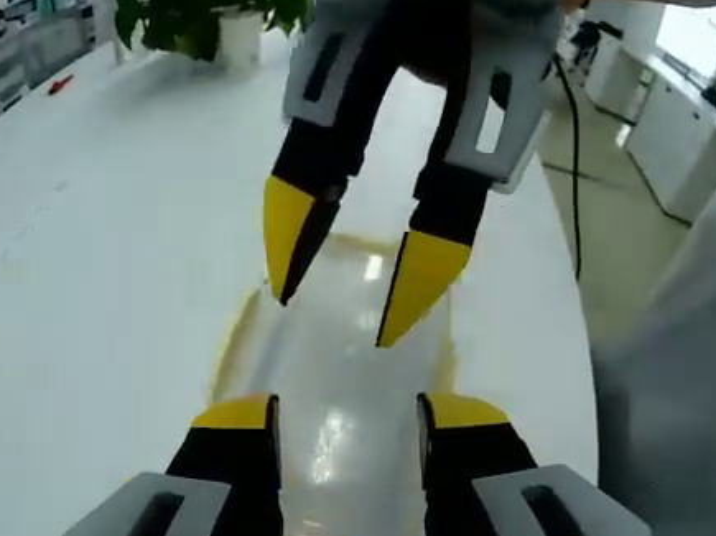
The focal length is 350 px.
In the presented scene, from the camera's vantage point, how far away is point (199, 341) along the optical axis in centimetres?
23.7

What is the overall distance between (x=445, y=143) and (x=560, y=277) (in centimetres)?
26.9

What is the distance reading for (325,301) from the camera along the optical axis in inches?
10.64

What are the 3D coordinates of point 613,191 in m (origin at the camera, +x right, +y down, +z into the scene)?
(1.695, -0.457, 1.823)

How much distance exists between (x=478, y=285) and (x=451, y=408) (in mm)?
211

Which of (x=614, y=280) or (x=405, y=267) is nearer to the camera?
(x=405, y=267)

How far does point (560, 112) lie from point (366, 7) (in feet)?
10.538

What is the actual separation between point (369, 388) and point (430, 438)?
15.1 cm

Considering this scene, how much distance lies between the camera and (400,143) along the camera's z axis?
414mm

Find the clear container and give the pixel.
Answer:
(339, 454)

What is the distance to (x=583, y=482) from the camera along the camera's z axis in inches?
2.04

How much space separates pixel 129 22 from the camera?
356 mm

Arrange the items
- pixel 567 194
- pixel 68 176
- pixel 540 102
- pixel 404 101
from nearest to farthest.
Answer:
pixel 540 102, pixel 68 176, pixel 404 101, pixel 567 194

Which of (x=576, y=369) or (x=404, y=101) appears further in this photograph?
(x=404, y=101)

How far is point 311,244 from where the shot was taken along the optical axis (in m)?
0.133

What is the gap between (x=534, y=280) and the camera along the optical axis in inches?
11.76

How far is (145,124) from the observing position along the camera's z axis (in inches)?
16.35

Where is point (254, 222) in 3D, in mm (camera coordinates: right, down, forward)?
(-97, -41, 314)
